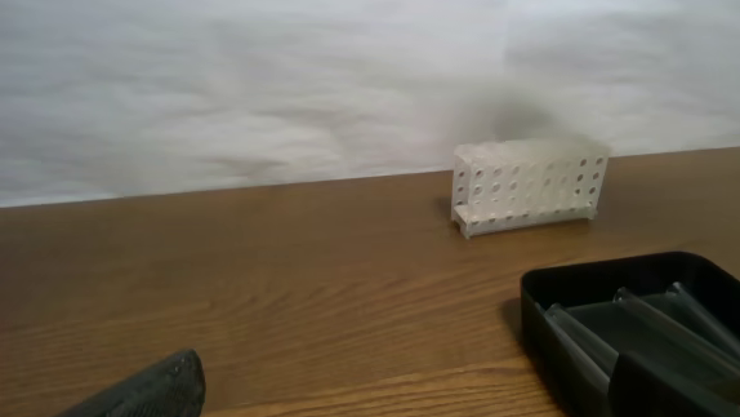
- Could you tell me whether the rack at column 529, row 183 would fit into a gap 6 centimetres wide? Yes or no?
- No
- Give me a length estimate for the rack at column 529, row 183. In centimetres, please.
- 18.6 centimetres.
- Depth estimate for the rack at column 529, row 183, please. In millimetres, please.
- Roughly 485 millimetres.
